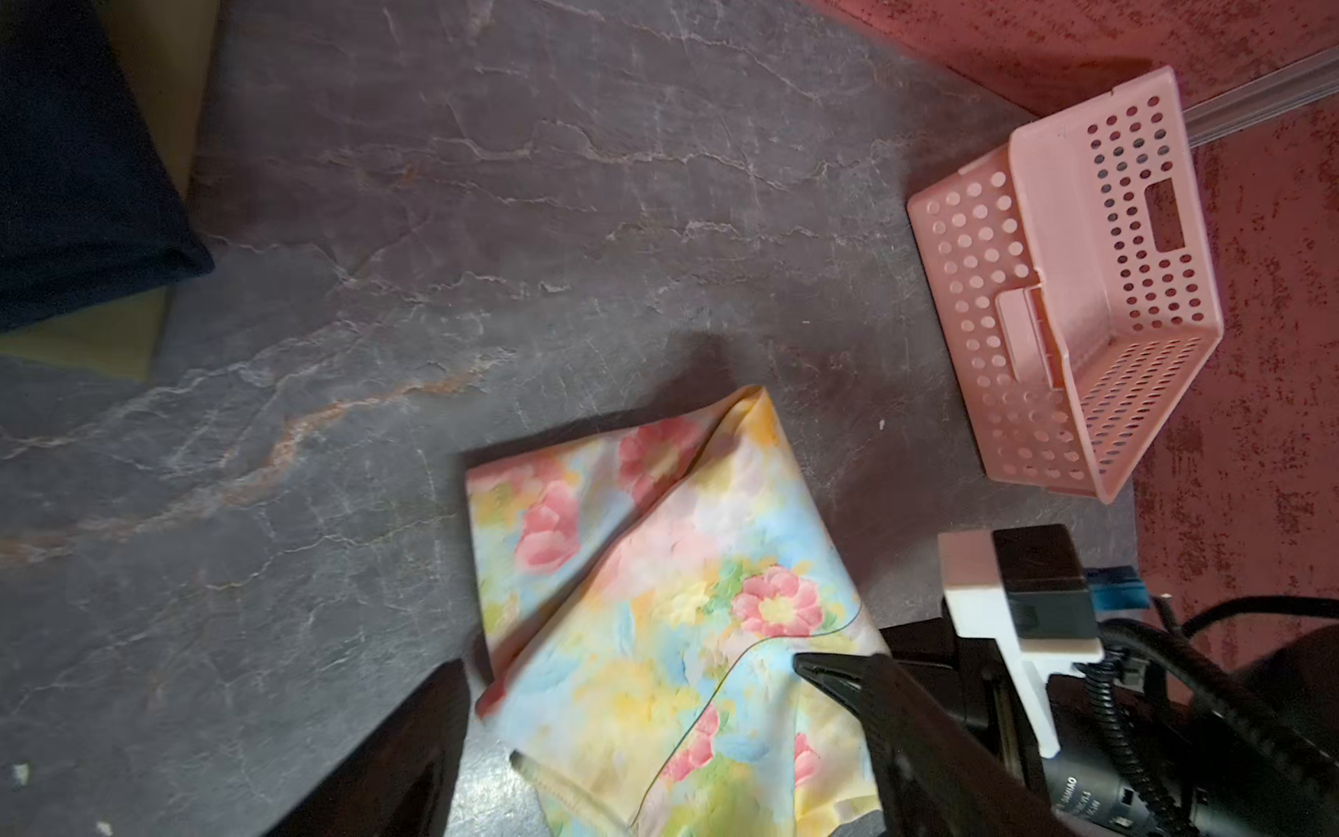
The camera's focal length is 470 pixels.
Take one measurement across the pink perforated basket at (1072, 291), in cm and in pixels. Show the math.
True size ≈ 25.4 cm
Opposite edges: (1034, 122), (1135, 466)
Size in pixels = sqrt((1135 - 1034)^2 + (466 - 122)^2) = 359 px
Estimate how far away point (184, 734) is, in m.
0.165
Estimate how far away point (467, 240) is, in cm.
21.7
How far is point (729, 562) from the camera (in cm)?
22.9
